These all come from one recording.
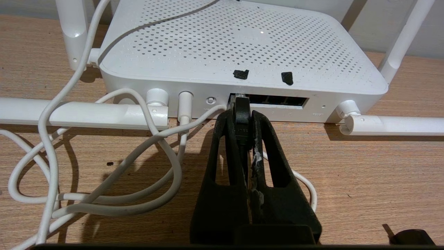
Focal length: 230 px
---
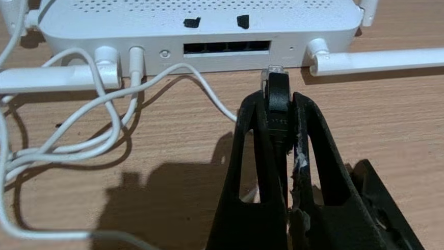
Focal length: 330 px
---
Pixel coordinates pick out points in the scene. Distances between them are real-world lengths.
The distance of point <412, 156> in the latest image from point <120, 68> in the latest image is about 186 mm.
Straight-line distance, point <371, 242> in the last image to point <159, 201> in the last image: 120 mm.
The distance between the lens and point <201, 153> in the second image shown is 188 mm.
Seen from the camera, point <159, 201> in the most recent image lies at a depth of 171 mm.
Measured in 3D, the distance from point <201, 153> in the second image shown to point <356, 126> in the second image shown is 100 mm.
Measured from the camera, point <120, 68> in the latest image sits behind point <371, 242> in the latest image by 133 mm.
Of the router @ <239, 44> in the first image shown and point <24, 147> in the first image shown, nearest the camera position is point <24, 147> in the first image shown.
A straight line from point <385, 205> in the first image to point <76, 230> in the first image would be 177 mm long.
